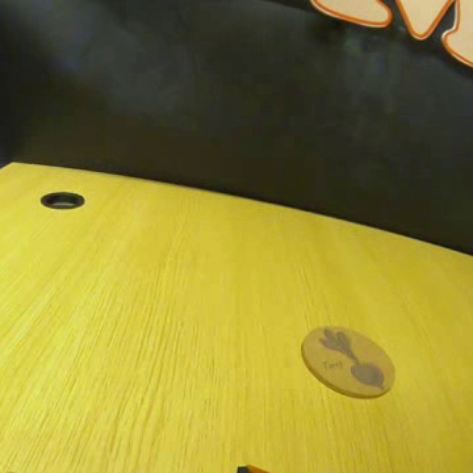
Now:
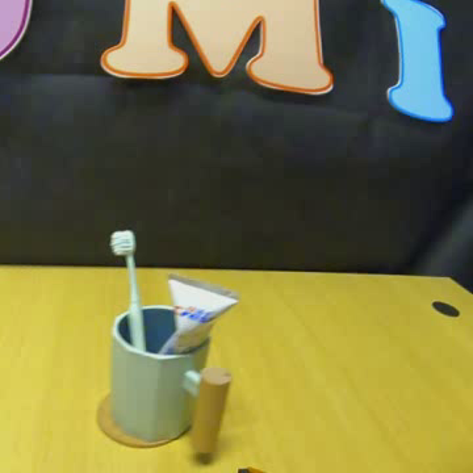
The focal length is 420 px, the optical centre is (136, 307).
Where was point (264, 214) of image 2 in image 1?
[435, 184]
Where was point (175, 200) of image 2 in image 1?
[355, 149]
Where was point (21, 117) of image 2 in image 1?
[218, 31]
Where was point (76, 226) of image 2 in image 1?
[249, 154]
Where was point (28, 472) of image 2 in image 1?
[238, 408]
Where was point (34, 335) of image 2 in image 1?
[211, 258]
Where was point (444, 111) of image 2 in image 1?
out of view
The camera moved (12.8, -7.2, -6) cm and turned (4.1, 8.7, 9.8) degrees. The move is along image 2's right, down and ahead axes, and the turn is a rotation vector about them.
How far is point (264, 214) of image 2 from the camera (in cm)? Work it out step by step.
Match in image 1: (435, 184)
Lens distortion: too large to triangulate
Depth ≈ 62.8 cm
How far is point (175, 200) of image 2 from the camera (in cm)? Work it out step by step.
Match in image 1: (355, 149)
Lens distortion: too large to triangulate
Depth ≈ 60.3 cm
